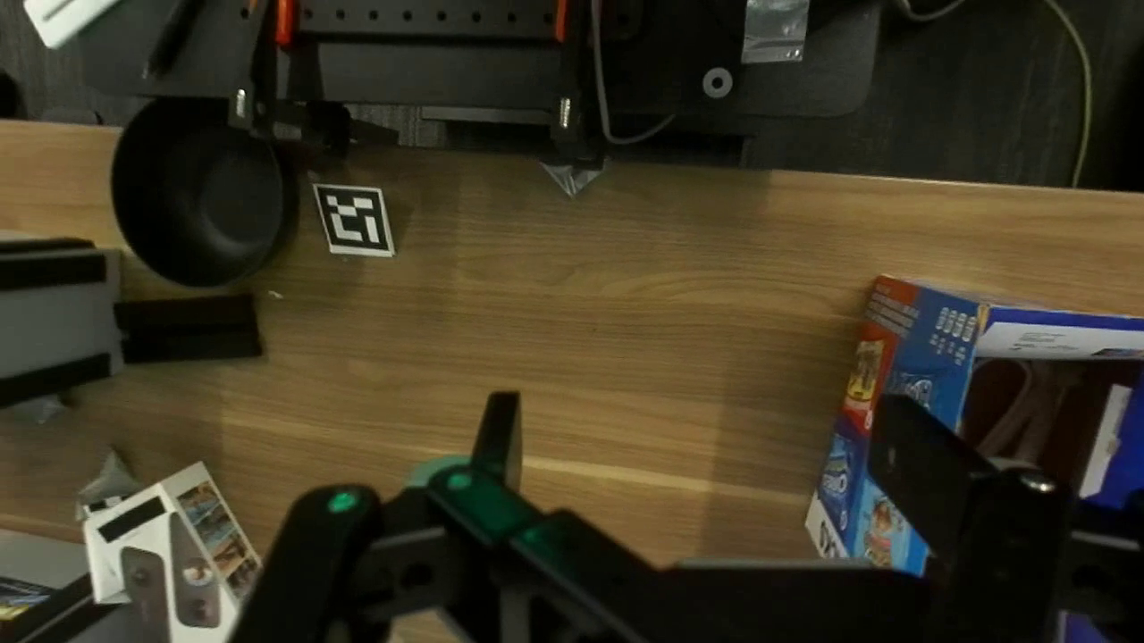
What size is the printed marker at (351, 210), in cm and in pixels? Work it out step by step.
True span ≈ 6.7 cm
Edges: (346, 185), (361, 254)
Apparent span = √((361 - 346)² + (254 - 185)²) = 71 px
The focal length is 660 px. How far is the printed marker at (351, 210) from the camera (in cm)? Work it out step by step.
Distance = focal length × true span / apparent span = 660 × 6.7 / 71 = 62.3 cm
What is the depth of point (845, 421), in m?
0.544
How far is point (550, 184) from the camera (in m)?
0.584
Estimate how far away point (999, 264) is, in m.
0.532
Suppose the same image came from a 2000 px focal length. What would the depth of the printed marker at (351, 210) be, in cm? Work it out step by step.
Distance = focal length × true span / apparent span = 2000 × 6.7 / 71 = 188.7 cm
